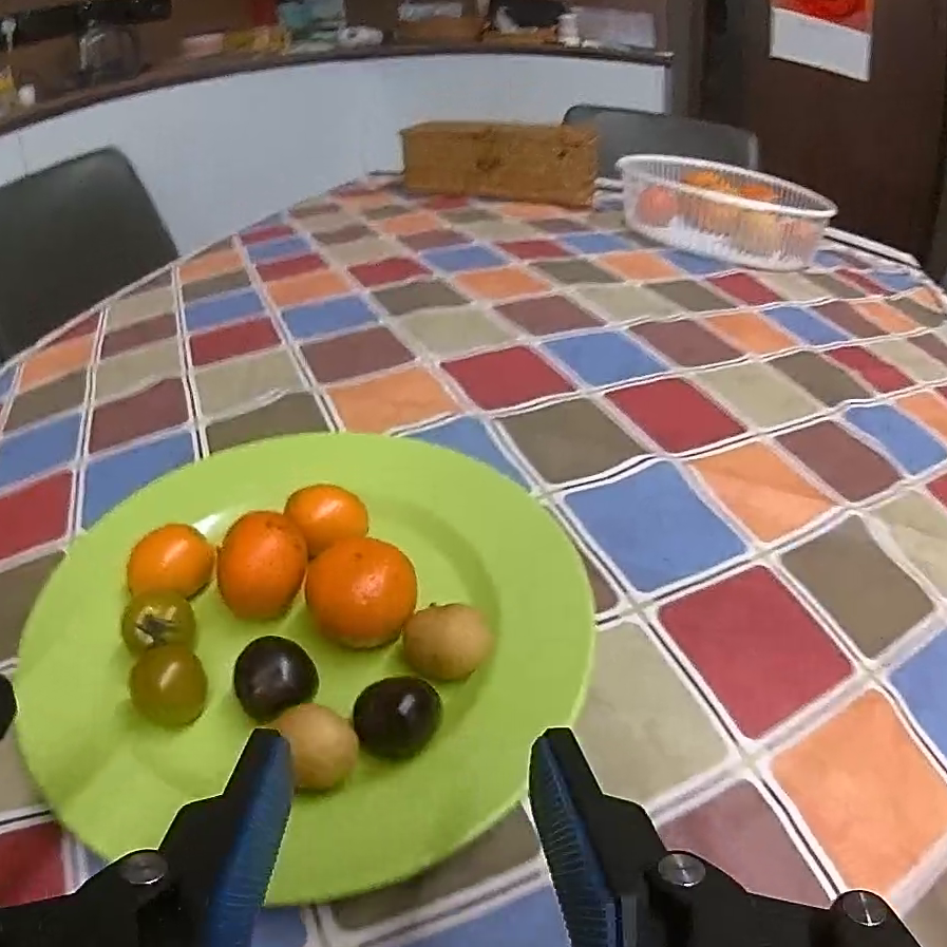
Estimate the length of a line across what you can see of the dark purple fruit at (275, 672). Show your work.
Real size: about 2.8 cm
Edge pixels: (235, 693), (309, 656)
Apparent size = sqrt((309 - 235)^2 + (693 - 656)^2) = 83 px
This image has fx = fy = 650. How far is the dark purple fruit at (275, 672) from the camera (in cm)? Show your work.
Distance from the camera = focal length * real size / apparent size = 650 * 2.8 / 83 = 21.9 cm
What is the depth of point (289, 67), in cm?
128.3
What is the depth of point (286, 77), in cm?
128.7
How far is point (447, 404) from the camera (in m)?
0.365
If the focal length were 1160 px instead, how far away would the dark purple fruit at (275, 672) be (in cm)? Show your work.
Distance from the camera = focal length * real size / apparent size = 1160 * 2.8 / 83 = 39.1 cm
